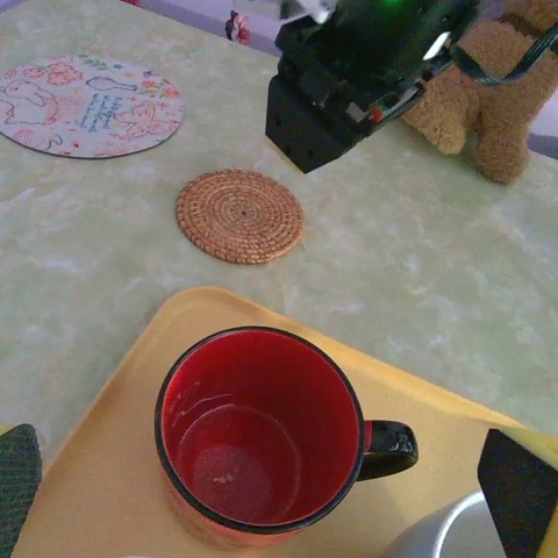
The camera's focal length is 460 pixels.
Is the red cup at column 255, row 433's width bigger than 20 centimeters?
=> nope
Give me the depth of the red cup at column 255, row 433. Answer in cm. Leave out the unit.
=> 26.6
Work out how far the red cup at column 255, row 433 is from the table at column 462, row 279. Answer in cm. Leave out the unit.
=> 22.8
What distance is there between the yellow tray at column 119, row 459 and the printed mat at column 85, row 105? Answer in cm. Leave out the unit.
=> 34.2
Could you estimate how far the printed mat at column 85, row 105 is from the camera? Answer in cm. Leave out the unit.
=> 44.3
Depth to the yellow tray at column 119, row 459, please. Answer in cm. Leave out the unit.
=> 25.1
